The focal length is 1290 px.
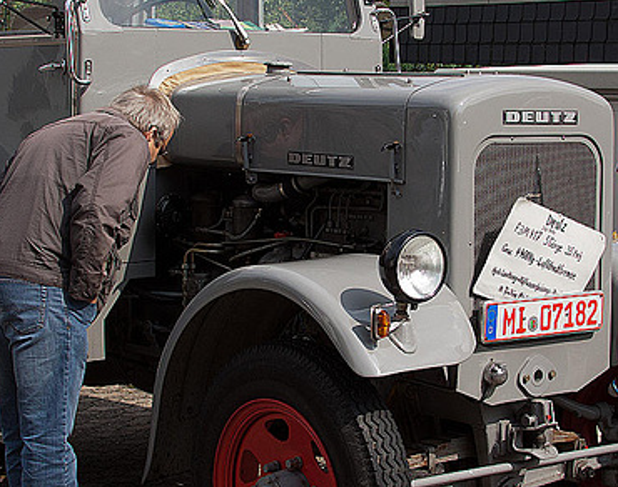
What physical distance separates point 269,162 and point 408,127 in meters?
0.69

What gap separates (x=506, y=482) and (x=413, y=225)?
34.6 inches

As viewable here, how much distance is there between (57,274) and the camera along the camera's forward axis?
4.27m

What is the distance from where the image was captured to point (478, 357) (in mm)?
4044

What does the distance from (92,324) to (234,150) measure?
0.86 m

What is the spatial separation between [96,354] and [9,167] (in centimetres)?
92

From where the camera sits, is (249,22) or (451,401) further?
(249,22)

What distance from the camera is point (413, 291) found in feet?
12.3

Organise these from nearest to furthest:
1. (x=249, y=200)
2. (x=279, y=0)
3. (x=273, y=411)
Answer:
(x=273, y=411), (x=249, y=200), (x=279, y=0)

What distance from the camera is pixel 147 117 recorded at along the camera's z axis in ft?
14.5

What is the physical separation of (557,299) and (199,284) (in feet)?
4.58

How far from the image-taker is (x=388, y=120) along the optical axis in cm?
418

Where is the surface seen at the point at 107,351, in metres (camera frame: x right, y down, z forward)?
(-0.84, 0.45, 5.37)

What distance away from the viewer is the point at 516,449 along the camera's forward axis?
13.7ft

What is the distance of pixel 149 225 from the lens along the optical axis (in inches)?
200

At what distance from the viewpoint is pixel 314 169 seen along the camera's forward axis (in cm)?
445

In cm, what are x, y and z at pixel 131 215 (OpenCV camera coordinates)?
(-60, -9, 432)

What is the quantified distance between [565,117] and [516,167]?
0.27 m

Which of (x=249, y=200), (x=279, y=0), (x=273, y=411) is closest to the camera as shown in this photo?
(x=273, y=411)

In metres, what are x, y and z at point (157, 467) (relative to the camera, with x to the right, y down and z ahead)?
(-0.53, 0.78, 4.51)

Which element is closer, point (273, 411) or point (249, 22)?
point (273, 411)

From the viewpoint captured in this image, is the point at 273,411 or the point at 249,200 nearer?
the point at 273,411

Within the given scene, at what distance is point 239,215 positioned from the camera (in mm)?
4825
